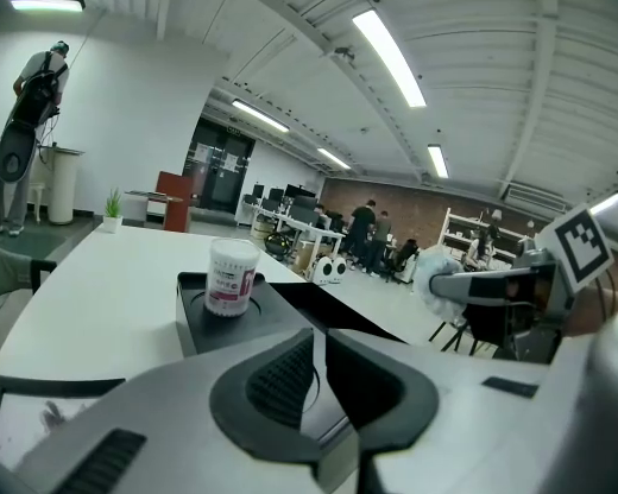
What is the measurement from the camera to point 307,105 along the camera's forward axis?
2.881 metres

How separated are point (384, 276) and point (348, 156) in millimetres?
3519

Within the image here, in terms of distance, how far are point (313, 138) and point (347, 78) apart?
2.392m

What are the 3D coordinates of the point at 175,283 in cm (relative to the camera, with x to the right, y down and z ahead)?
(-27.9, 7.7, 32.6)

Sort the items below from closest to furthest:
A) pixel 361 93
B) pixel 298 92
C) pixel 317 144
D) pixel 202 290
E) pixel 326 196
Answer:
pixel 202 290 → pixel 361 93 → pixel 298 92 → pixel 317 144 → pixel 326 196

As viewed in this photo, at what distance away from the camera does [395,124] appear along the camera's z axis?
2588 millimetres

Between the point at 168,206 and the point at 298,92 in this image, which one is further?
the point at 298,92

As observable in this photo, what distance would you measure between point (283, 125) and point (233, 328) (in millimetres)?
3897

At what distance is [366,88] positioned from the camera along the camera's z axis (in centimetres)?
191.7

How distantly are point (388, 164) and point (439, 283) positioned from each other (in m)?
5.233

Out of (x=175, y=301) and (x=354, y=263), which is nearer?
(x=175, y=301)

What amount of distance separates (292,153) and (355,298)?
416.0 centimetres

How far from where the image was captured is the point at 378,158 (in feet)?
13.970

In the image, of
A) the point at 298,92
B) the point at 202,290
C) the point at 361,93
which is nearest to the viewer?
the point at 202,290

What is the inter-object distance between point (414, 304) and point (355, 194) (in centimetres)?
367.1

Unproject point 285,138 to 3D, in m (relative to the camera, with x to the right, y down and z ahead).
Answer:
(-0.628, -2.831, 4.223)

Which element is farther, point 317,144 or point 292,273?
point 317,144

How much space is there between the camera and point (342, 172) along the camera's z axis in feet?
17.696

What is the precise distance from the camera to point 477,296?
12.4 cm

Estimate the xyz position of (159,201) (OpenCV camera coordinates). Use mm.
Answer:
(-1664, -495, 1653)

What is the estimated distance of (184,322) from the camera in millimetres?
163

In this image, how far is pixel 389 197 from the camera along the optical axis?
4758 mm

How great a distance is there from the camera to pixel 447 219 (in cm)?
340.9
